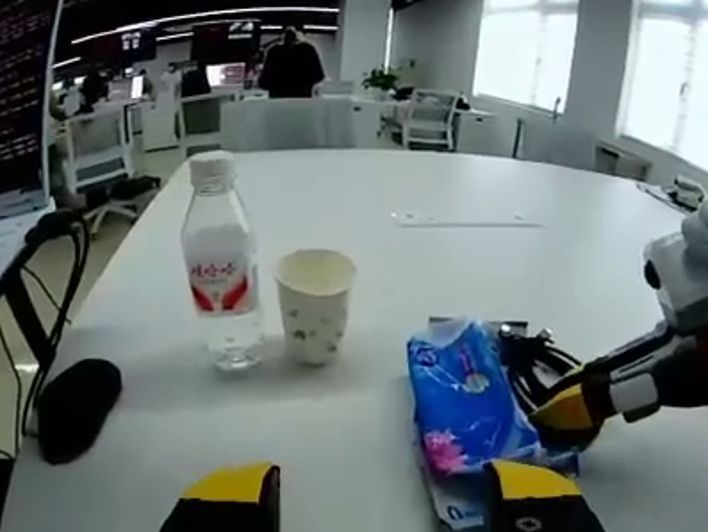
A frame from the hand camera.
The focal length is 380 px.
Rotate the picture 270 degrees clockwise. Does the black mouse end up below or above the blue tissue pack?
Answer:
Below
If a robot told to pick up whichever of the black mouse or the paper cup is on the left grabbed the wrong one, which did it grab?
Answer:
The paper cup
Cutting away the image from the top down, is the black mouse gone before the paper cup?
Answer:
No
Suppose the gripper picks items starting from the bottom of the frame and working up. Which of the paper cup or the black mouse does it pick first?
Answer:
The black mouse
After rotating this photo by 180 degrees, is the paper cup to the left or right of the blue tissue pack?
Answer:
Right
